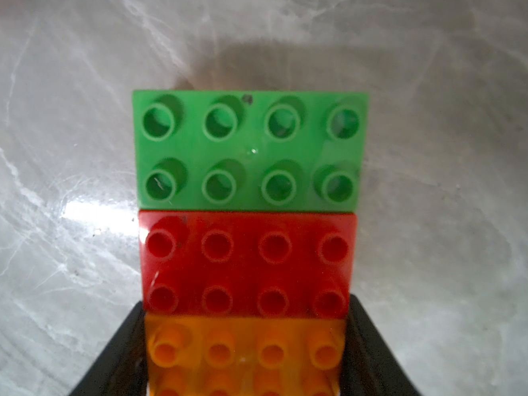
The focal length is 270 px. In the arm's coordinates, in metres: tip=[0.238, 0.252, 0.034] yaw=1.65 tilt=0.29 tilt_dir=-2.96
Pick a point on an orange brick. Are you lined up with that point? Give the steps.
Orange brick: pixel (245, 356)
Spot straight below the gripper: (226, 317)
Offset right in the image: about 0.007 m
Offset up in the image: about -0.002 m
Image right, in the arm's axes = (cos(yaw), sin(yaw)) = (cos(1.65), sin(1.65)) = (-0.079, 0.997)
Image up, in the arm's axes = (-sin(yaw), cos(yaw)) = (-0.997, -0.079)
Move = offset right * image right + offset up * image up = 0.007 * (-0.079, 0.997) + (-0.002) * (-0.997, -0.079) = (0.001, 0.007) m
Target = tip + move = (0.238, 0.252) + (0.001, 0.007) = (0.239, 0.259) m
Length of the move = sqrt(0.001^2 + 0.007^2) = 0.007 m
Lined up (within 0.02 m)? 0.007 < 0.02, so yes
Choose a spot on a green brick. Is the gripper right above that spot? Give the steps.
Green brick: pixel (252, 152)
Spot straight below the gripper: (226, 317)
Offset right in the image: about 0.008 m
Offset up in the image: about 0.057 m
Image right, in the arm's axes = (cos(yaw), sin(yaw)) = (cos(1.65), sin(1.65)) = (-0.079, 0.997)
Image up, in the arm's axes = (-sin(yaw), cos(yaw)) = (-0.997, -0.079)
Move = offset right * image right + offset up * image up = 0.008 * (-0.079, 0.997) + 0.057 * (-0.997, -0.079) = (-0.057, 0.003) m
Target = tip + move = (0.238, 0.252) + (-0.057, 0.003) = (0.181, 0.255) m
Length of the move = sqrt((-0.057)^2 + 0.003^2) = 0.057 m
Lined up (within 0.02 m)? 0.057 >= 0.02, so no
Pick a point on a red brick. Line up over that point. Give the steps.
Red brick: pixel (247, 265)
Spot straight below the gripper: (226, 317)
Offset right in the image: about 0.007 m
Offset up in the image: about 0.027 m
Image right, in the arm's axes = (cos(yaw), sin(yaw)) = (cos(1.65), sin(1.65)) = (-0.079, 0.997)
Image up, in the arm's axes = (-sin(yaw), cos(yaw)) = (-0.997, -0.079)
Move = offset right * image right + offset up * image up = 0.007 * (-0.079, 0.997) + 0.027 * (-0.997, -0.079) = (-0.027, 0.005) m
Target = tip + move = (0.238, 0.252) + (-0.027, 0.005) = (0.211, 0.257) m
Length of the move = sqrt((-0.027)^2 + 0.005^2) = 0.027 m
Lined up to begin with (within 0.02 m)? 0.027 >= 0.02, so no
